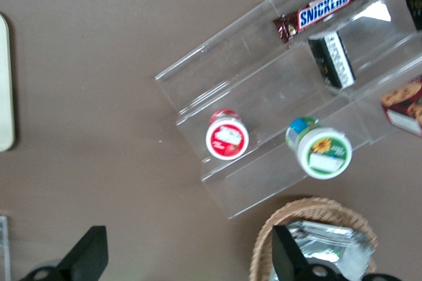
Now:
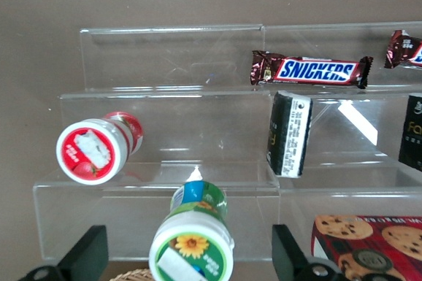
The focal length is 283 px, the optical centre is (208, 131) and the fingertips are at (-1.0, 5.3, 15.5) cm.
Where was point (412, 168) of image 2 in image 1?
out of view
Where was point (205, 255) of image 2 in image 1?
[332, 147]
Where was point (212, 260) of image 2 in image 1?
[338, 147]
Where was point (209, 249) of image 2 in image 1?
[332, 143]
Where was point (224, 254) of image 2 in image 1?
[341, 140]
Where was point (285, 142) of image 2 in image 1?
[334, 66]
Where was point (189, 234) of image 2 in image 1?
[318, 141]
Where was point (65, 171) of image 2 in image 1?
[220, 157]
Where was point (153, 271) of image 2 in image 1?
[309, 171]
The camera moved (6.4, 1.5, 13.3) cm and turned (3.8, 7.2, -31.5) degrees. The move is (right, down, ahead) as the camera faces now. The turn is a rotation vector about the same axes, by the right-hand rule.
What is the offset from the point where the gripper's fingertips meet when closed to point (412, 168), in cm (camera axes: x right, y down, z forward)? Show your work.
Same point in image 1: out of view, so can't triangulate
Depth ≈ 29.5 cm
Right of the camera ≈ 21.6 cm
Down from the camera ≈ 4.0 cm
Offset = (right, down, depth) - fingertips = (21.6, 4.0, 29.5) - (-1.0, 5.3, 15.5) = (22.6, -1.3, 14.0) cm
Between the fingers? no
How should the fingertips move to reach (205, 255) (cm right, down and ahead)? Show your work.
Same point in image 1: (332, 147)
Lens distortion: small
Without the rotation = (332, 147) rotated by (-3.8, -7.2, 31.5) degrees = (264, 215)
Shift in x = 264 - 205 = 59 px
Pixels from centre = 264 - 208 = 56 px
Depth = (focal length × move right - pixels from centre × move ahead) / shift = (283 × 6.4 - 56 × 13.3) / 59 = (1811.2 - 744.8) / 59 = 1066.4 / 59 = 18.1 cm
Right of the camera = (x - centre x) × depth / focal length = (205 - 208) × 18.1 / 283 = -0.2 cm
Down from the camera = (y - centre y) × depth / focal length = (255 - 131) × 18.1 / 283 = 7.9 cm
Offset = (right, down, depth) - fingertips = (-0.2, 7.9, 18.1) - (-1.0, 5.3, 15.5) = (0.8, 2.6, 2.6) cm
Between the fingers? no
